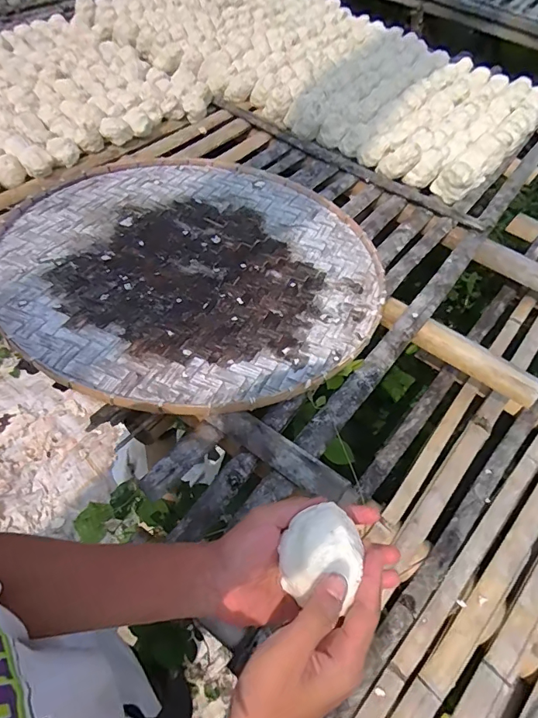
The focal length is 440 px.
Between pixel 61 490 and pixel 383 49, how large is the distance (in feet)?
6.112

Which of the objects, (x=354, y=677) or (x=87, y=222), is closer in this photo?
(x=354, y=677)

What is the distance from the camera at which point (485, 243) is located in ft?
3.512

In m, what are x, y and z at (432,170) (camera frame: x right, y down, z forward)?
(0.409, -0.473, 1.133)

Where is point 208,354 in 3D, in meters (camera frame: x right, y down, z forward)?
(-0.099, -0.006, 0.701)

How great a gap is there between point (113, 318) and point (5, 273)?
216mm

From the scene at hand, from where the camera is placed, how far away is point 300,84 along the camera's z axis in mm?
1264

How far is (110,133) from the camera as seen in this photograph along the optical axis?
107.6cm

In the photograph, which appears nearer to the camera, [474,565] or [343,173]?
[474,565]

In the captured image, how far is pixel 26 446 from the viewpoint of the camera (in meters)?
1.523

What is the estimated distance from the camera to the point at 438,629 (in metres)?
0.686

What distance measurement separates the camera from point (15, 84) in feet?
3.655

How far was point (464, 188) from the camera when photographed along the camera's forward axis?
1.096 meters

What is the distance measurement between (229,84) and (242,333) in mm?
933

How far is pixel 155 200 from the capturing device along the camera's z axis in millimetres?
968

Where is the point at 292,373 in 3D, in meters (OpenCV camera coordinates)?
(0.036, 0.023, 0.694)

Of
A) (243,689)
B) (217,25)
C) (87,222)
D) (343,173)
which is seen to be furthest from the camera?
(217,25)

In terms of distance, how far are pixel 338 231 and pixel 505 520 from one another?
25.57 inches

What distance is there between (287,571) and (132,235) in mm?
746

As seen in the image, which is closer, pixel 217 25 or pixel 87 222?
pixel 87 222

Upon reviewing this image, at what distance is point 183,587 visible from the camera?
1.168 feet

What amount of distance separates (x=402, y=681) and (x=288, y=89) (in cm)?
139.1

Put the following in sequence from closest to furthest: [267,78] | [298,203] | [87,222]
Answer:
1. [87,222]
2. [298,203]
3. [267,78]
